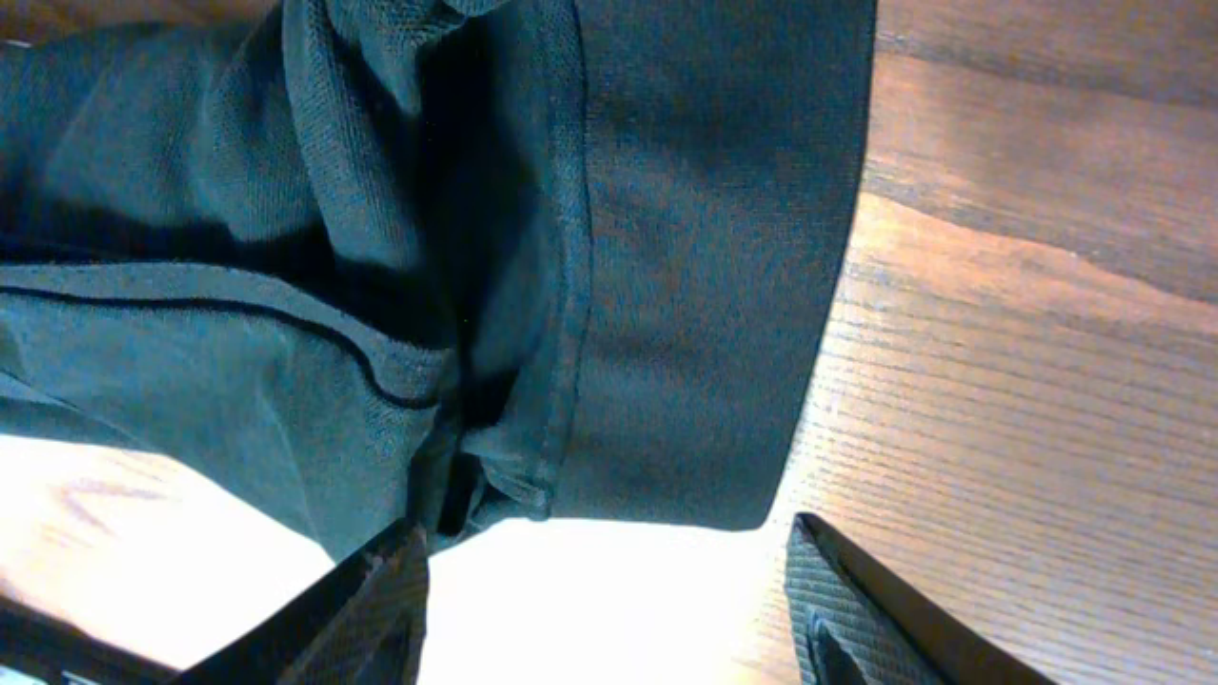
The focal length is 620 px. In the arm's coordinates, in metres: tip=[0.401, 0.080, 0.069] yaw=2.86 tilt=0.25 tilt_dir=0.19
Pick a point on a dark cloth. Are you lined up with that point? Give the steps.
Dark cloth: at (425, 236)
Going straight down, the gripper lands at: (672, 317)
Gap right in the picture ≈ -0.058 m
Gap up in the picture ≈ 0.024 m
Picture right, in the arm's axes = (cos(yaw), sin(yaw)) = (cos(2.86), sin(2.86)) = (-0.961, 0.278)
Picture up, in the arm's axes = (-sin(yaw), cos(yaw)) = (-0.278, -0.961)
Move = gap right * picture right + gap up * picture up = -0.058 * (-0.961, 0.278) + 0.024 * (-0.278, -0.961) = (0.049, -0.039) m
New position = tip + move = (0.401, 0.080) + (0.049, -0.039) = (0.450, 0.041) m
Length of the move = sqrt(0.049^2 + (-0.039)^2) = 0.063 m
Lined up (within 0.02 m)? 0.063 >= 0.02, so no
